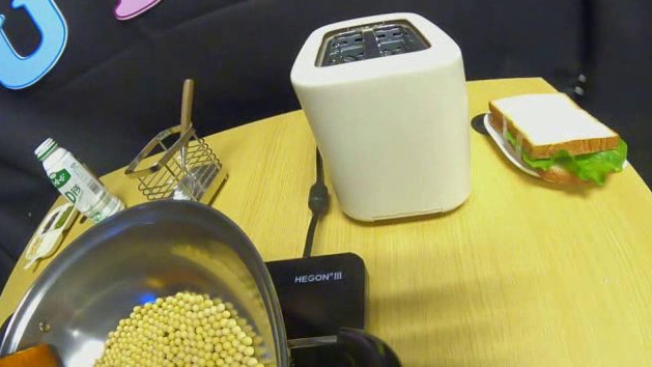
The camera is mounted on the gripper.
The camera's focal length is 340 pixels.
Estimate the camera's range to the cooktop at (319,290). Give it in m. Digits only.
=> 0.204
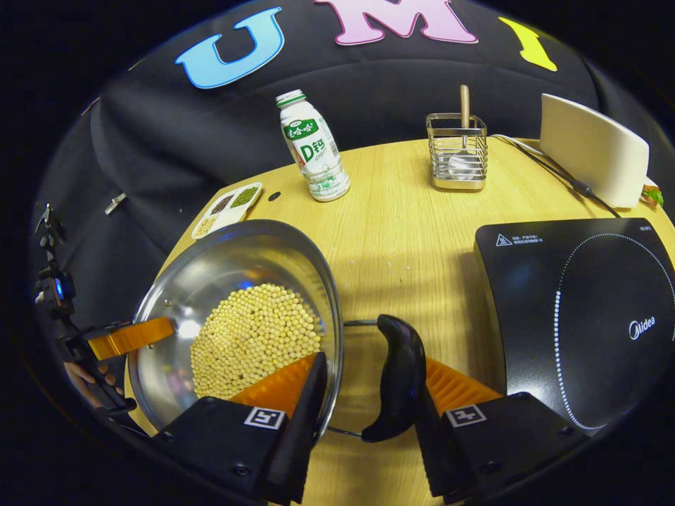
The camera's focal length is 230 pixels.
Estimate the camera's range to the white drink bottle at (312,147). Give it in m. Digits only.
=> 0.265
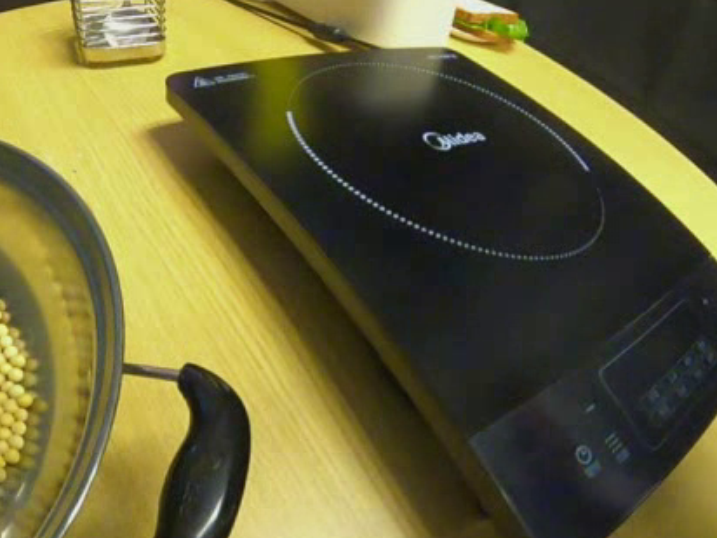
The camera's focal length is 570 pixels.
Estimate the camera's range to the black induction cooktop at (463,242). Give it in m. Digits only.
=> 0.260
